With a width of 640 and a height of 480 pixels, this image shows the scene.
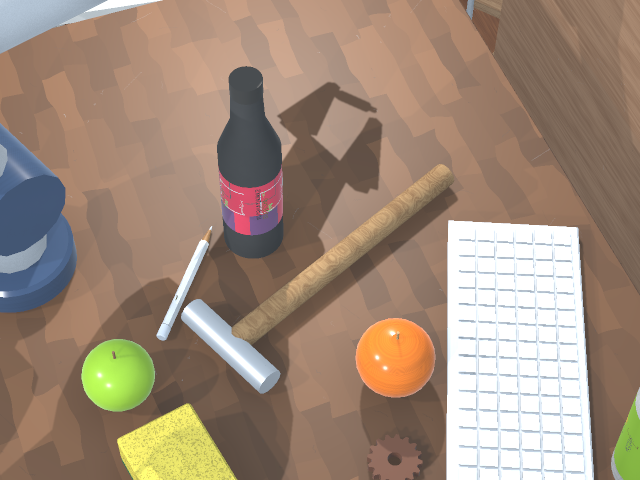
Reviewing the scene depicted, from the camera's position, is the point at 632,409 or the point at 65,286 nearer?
the point at 632,409

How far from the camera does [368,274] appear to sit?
4.411 ft

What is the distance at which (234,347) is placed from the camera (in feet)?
4.145

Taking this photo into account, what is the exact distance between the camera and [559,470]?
1.204 m

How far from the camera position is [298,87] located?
4.881 ft

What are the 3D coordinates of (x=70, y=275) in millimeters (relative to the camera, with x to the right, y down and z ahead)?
(-244, 35, 1329)

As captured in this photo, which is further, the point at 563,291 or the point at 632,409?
the point at 563,291

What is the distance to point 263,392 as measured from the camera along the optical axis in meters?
1.261

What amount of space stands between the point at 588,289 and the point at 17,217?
1.812 feet

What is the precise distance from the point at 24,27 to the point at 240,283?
1.187 ft

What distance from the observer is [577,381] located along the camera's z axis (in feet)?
4.122

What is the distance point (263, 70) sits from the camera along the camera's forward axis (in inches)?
59.13

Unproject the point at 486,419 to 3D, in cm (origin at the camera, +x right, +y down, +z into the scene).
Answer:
(15.1, 16.3, 123.2)

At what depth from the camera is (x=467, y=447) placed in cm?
121.9

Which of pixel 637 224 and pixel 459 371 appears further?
pixel 637 224

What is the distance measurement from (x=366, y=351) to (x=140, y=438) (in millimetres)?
215

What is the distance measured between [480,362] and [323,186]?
0.264 metres
